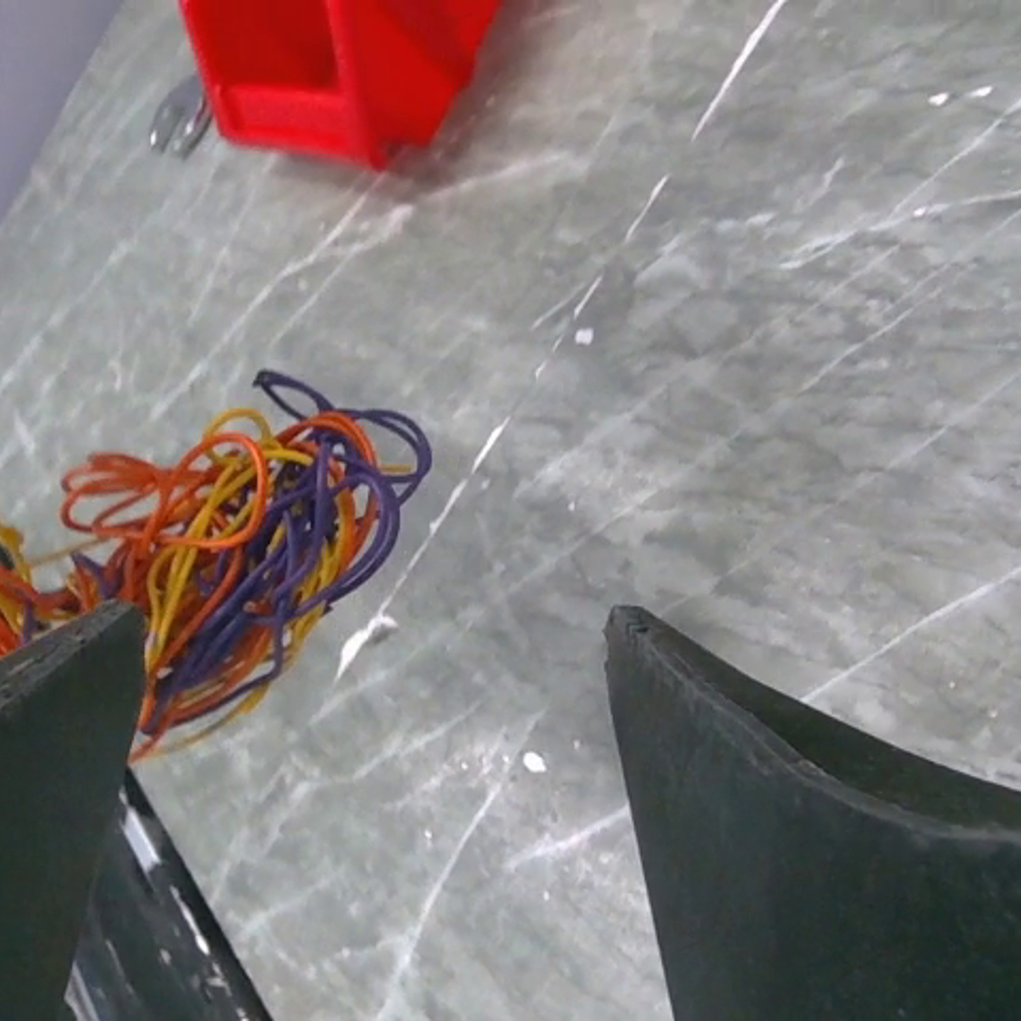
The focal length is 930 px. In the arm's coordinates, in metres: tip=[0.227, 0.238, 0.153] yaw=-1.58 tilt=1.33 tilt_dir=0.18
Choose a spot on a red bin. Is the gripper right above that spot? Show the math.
Red bin: at (341, 47)
Spot straight below the gripper: (710, 733)
Gap right in the image: about -0.082 m
Gap up in the image: about 0.250 m
Image right, in the arm's axes = (cos(yaw), sin(yaw)) = (cos(-1.58), sin(-1.58)) = (-0.009, -1.000)
Image up, in the arm's axes = (-sin(yaw), cos(yaw)) = (1.000, -0.009)
Move = gap right * image right + gap up * image up = -0.082 * (-0.009, -1.000) + 0.250 * (1.000, -0.009) = (0.251, 0.080) m
New position = tip + move = (0.227, 0.238) + (0.251, 0.080) = (0.478, 0.318) m
Length of the move = sqrt(0.251^2 + 0.080^2) = 0.263 m
Lined up (within 0.02 m)? 0.263 >= 0.02, so no
